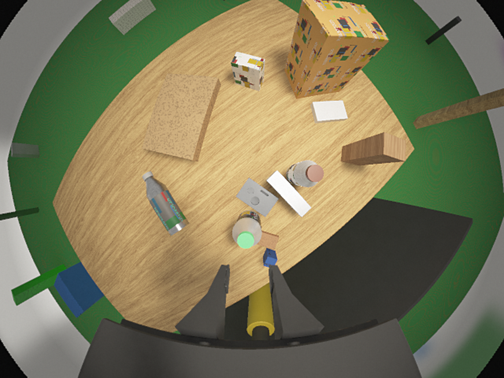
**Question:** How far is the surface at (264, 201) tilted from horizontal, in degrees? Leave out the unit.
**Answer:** 0

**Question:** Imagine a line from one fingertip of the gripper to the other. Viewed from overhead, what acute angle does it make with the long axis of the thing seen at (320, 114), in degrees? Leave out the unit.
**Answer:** 11

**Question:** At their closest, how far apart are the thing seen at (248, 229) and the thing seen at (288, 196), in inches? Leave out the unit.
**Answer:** 2.9

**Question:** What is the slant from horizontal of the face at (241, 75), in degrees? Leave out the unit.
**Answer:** 90

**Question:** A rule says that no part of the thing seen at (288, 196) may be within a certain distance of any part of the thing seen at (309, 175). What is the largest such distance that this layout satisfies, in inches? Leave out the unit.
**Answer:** 0.3

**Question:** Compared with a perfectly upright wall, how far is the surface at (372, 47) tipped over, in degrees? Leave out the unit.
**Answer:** 0

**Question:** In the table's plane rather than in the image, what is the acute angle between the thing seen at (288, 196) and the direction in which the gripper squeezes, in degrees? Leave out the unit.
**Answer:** 46

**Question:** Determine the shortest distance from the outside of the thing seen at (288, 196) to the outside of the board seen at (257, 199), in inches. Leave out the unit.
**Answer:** 0.3

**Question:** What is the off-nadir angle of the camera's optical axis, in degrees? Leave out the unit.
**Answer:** 4

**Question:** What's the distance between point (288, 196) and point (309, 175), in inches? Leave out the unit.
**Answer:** 4.3

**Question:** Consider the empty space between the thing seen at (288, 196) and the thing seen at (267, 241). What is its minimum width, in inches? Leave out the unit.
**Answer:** 3.0

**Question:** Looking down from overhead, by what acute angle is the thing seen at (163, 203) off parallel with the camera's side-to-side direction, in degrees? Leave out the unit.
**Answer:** 56

